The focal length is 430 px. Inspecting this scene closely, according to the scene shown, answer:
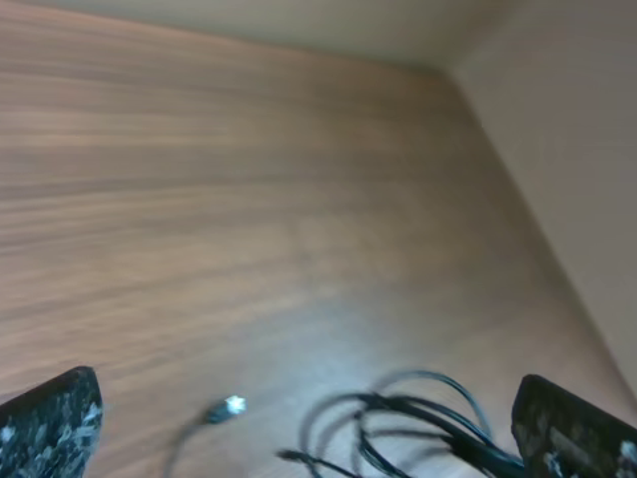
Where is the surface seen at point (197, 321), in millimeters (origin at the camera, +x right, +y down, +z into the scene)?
(-111, 76, 393)

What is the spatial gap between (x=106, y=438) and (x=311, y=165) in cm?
38.3

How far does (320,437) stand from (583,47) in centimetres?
78.7

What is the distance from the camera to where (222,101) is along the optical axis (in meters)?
0.532

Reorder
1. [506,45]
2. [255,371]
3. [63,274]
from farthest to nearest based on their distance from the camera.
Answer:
1. [506,45]
2. [255,371]
3. [63,274]

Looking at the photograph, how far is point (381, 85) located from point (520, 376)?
51.7cm

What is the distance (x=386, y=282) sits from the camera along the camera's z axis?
0.550m

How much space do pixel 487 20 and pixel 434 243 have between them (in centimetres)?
48.3

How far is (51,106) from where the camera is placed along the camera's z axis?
406 millimetres

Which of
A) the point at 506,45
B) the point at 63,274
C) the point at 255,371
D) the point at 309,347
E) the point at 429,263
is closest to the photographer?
the point at 63,274

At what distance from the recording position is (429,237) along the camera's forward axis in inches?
25.19

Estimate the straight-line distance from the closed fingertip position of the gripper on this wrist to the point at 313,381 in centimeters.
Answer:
35.3

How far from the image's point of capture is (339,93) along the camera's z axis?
676 mm

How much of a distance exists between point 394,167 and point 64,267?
476 mm

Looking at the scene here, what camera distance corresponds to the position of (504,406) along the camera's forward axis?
570mm

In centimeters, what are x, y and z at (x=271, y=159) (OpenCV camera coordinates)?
(-5.9, -9.8, 53.5)

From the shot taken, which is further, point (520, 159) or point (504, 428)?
point (520, 159)

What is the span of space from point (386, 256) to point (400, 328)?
0.097 meters

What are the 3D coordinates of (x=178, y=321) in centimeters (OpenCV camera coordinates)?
(-12.6, 7.4, 38.3)

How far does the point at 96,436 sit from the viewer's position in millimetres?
94

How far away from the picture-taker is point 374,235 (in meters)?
0.576

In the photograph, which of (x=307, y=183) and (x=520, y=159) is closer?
(x=307, y=183)

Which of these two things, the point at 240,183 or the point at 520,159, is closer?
the point at 240,183

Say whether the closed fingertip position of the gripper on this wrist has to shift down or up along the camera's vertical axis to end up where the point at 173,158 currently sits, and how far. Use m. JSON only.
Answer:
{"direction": "up", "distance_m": 0.120}

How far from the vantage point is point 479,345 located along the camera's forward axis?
1.951 feet

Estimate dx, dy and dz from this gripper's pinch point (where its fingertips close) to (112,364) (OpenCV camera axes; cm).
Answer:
(-16.3, 6.6, 24.4)

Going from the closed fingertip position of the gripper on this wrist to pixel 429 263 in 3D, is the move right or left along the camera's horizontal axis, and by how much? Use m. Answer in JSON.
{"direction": "right", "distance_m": 0.159}
